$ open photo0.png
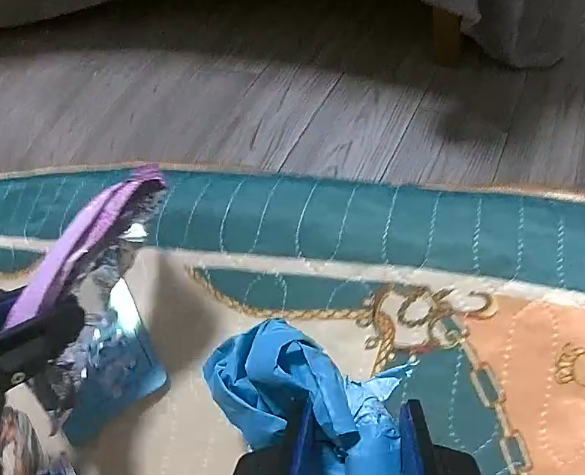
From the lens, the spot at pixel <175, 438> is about 18.6 cm away.
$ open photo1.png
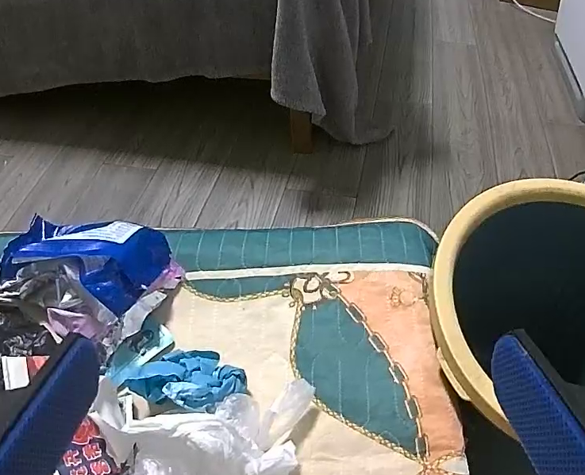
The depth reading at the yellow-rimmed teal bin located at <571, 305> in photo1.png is 47.3 cm.
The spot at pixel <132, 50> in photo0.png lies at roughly 79.1 cm from the camera.
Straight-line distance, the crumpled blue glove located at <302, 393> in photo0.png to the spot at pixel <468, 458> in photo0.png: 5.0 cm.
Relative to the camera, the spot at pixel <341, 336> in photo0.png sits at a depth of 18.3 cm.
